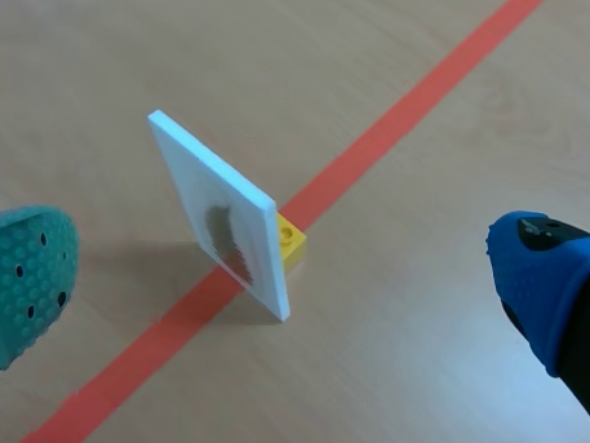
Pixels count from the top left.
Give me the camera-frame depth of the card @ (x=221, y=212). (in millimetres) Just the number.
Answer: 210
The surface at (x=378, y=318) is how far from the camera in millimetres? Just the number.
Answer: 268
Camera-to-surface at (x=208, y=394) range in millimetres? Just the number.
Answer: 255
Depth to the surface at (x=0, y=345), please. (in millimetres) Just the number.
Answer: 96
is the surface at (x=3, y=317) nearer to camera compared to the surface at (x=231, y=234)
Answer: Yes
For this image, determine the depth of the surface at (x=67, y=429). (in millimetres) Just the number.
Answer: 251
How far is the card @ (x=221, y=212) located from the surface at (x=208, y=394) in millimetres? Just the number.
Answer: 101
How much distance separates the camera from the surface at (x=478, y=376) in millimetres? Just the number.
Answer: 253
